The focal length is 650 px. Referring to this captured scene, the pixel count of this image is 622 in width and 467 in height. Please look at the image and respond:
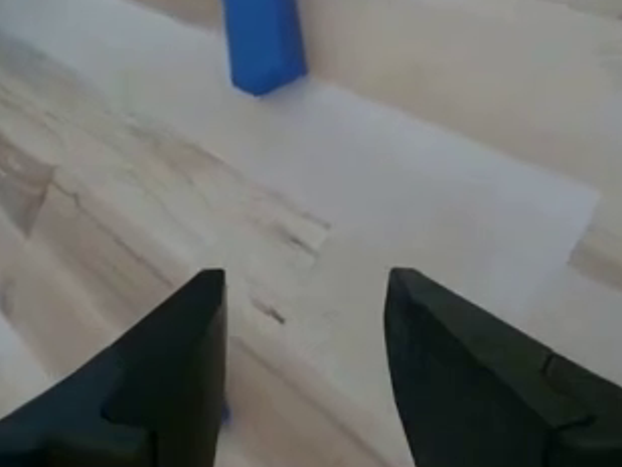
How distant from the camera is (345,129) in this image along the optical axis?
0.730 ft

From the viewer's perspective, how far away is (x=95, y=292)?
29.1 centimetres

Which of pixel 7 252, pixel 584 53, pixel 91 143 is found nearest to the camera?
pixel 584 53

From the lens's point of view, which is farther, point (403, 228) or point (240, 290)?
point (240, 290)

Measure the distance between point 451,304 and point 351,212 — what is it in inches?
4.97

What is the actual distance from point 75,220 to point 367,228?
0.527 feet

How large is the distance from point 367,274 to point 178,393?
14.8cm

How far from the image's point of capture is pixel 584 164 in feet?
0.58

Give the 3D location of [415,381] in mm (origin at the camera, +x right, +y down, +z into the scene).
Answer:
(14, 20, 93)

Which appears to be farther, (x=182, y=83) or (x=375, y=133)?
(x=182, y=83)

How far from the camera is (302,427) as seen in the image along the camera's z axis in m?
0.22

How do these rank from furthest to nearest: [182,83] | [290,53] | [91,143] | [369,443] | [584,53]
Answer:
1. [91,143]
2. [182,83]
3. [290,53]
4. [369,443]
5. [584,53]

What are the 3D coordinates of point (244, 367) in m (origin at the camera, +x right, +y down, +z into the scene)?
(-0.025, 0.048, 0.237)

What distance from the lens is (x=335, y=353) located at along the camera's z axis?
8.51 inches

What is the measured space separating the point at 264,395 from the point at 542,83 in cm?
13.5

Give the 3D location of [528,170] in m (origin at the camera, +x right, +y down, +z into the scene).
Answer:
(0.060, -0.018, 0.187)

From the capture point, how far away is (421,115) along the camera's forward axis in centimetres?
20.7

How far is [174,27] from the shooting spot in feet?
0.92

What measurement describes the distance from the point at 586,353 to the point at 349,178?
0.09 metres

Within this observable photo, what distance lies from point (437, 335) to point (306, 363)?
0.14m

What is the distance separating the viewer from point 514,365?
2.94 inches

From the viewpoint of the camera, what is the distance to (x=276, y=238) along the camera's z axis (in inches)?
9.25

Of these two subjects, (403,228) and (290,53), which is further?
(290,53)
